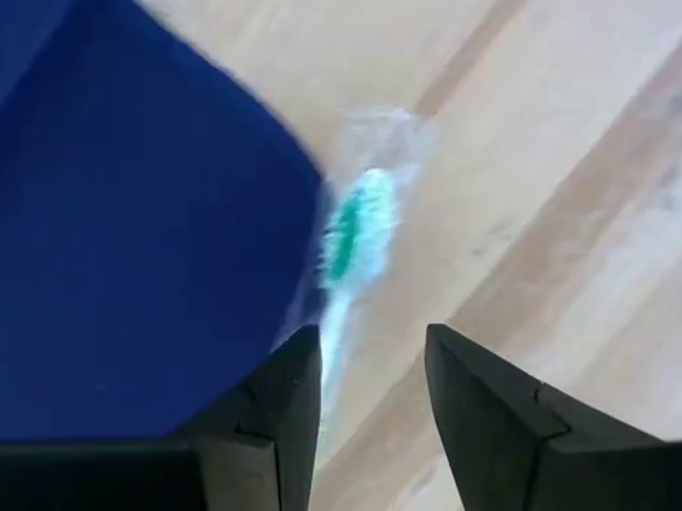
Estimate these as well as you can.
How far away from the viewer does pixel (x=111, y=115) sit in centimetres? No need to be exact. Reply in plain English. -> Looks like 11 centimeters.
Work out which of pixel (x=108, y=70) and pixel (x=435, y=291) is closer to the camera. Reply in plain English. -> Pixel (x=108, y=70) is closer to the camera.
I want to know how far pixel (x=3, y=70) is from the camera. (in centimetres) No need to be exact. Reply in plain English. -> Looks like 11 centimeters.
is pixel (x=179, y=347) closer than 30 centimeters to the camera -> yes
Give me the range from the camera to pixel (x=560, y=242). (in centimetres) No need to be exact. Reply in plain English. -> About 13 centimeters from the camera.
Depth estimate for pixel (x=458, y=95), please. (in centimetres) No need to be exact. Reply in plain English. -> I'd estimate 12 centimeters.
